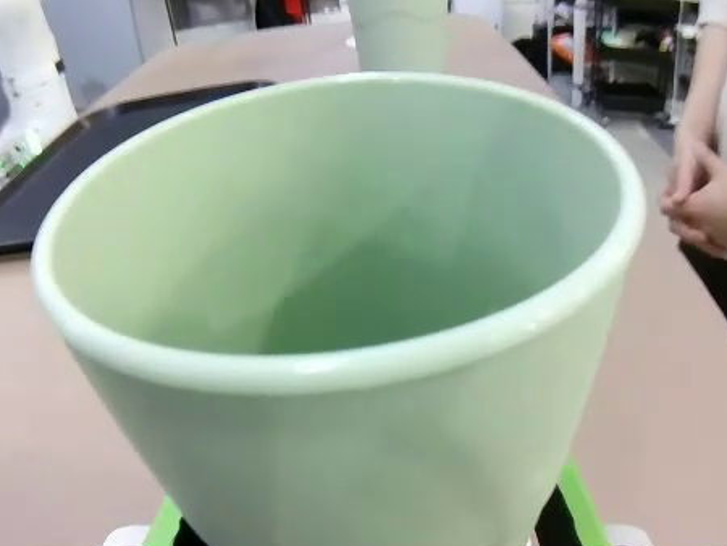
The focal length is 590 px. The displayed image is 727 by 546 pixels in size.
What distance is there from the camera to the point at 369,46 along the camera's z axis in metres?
0.439

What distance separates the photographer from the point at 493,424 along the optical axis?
58 mm

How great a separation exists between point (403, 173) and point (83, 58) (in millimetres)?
4522

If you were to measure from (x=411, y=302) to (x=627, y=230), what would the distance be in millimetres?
69

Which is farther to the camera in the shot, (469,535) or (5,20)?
(5,20)

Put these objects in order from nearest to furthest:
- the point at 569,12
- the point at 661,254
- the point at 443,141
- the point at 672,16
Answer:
the point at 443,141 → the point at 661,254 → the point at 672,16 → the point at 569,12

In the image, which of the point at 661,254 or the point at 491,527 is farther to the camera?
the point at 661,254

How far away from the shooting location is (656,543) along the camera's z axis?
0.176 meters

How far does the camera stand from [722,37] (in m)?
0.562

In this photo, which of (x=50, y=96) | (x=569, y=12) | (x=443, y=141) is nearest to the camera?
(x=443, y=141)

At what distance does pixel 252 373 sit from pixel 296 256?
7.0cm

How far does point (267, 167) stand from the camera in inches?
4.31

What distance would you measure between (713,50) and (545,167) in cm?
66.1

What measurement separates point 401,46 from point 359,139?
0.356 metres

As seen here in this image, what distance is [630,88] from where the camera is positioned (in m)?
2.849

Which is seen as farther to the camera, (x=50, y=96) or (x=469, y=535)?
(x=50, y=96)

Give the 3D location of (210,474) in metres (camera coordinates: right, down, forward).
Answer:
(-0.017, 0.022, 0.061)

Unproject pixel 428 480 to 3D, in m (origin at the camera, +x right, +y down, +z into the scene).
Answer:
(0.007, 0.022, 0.060)

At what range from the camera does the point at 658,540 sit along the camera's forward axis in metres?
0.177

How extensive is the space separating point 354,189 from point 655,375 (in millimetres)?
197

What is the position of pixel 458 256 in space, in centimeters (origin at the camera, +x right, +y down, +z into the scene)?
(1.9, -0.3, 11.6)

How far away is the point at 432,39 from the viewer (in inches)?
17.18

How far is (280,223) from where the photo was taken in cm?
11.6
